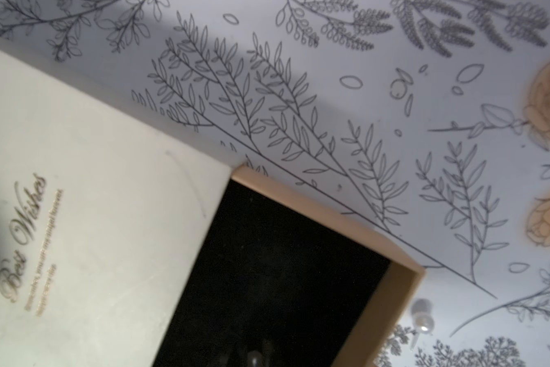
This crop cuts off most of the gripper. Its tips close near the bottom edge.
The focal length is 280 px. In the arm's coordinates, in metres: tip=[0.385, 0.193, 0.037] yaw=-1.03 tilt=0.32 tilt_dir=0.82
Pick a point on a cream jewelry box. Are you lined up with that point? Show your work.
Cream jewelry box: at (47, 183)
Where the gripper would land: (255, 337)
Offset right in the picture ≈ -0.059 m
Offset up in the picture ≈ 0.057 m
Picture right, in the arm's axes = (cos(yaw), sin(yaw)) = (cos(-1.03), sin(-1.03)) = (0.515, -0.857)
Picture up, in the arm's axes = (-sin(yaw), cos(yaw)) = (0.857, 0.515)
Move = offset right · picture right + offset up · picture up = -0.059 · (0.515, -0.857) + 0.057 · (0.857, 0.515) = (0.018, 0.080) m
Target = tip + move = (0.385, 0.193) + (0.018, 0.080) = (0.403, 0.273) m
Distance to move = √(0.018² + 0.080²) = 0.082 m
Lined up (within 0.02 m)? 0.082 ≥ 0.02, so no
